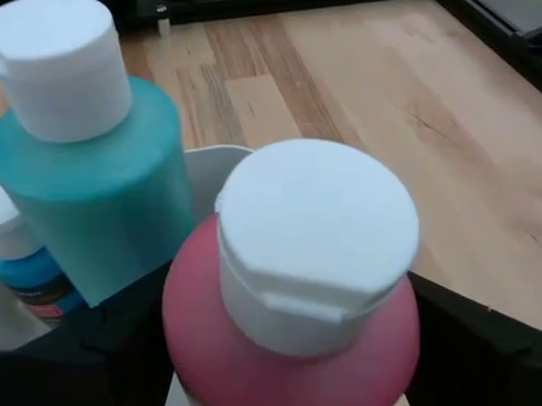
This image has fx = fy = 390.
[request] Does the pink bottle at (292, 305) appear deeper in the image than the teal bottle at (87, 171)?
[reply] no
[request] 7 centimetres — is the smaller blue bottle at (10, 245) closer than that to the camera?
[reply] no
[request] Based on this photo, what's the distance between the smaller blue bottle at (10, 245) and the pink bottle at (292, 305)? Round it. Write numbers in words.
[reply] twelve centimetres
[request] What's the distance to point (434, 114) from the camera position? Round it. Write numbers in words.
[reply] thirty-three centimetres
